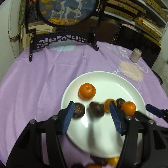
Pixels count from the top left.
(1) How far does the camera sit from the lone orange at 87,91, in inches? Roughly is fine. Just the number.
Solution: 8
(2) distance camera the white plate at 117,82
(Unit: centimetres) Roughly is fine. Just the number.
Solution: 27
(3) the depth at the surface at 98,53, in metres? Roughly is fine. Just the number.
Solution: 0.42
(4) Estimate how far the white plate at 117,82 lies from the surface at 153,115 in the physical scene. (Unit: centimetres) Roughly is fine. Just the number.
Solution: 22
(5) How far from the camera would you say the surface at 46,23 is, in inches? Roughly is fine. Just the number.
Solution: 10
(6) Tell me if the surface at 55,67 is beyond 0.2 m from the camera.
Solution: yes
